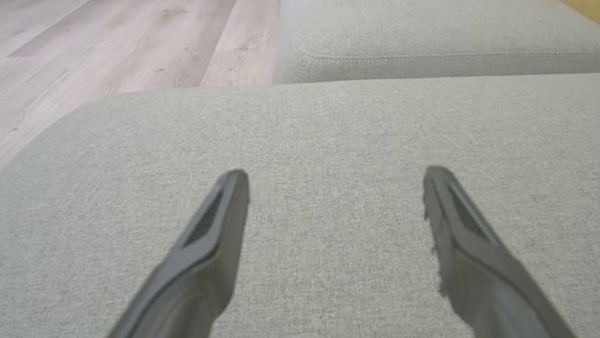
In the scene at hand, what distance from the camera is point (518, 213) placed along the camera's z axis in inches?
10.94

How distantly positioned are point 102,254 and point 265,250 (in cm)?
10.1

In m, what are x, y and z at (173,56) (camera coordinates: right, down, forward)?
(-0.436, -0.393, 1.564)

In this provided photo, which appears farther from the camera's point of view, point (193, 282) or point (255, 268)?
point (255, 268)

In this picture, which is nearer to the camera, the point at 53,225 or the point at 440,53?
the point at 53,225

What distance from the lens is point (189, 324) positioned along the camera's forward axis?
0.07m

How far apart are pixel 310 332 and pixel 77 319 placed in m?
0.12

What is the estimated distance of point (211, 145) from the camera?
37.7 centimetres

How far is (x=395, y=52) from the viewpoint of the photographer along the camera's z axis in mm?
637

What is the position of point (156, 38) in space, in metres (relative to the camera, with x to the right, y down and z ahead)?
(-0.545, -0.500, 1.714)

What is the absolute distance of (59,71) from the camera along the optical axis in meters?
1.48

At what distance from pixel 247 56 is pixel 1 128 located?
740mm

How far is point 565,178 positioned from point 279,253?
206mm

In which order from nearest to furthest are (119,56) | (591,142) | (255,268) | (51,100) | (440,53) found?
(255,268) < (591,142) < (440,53) < (51,100) < (119,56)

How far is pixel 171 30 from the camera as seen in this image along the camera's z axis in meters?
1.78

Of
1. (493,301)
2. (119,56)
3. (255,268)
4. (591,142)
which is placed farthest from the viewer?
(119,56)

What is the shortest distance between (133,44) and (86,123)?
1.36 meters

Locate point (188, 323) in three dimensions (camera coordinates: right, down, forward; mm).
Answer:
(-17, 24, 73)

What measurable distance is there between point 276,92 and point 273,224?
0.22 meters

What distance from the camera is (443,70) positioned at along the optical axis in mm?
635

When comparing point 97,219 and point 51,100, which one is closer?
point 97,219

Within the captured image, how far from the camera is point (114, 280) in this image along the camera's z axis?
265 mm

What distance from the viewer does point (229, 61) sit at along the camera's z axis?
4.946 ft
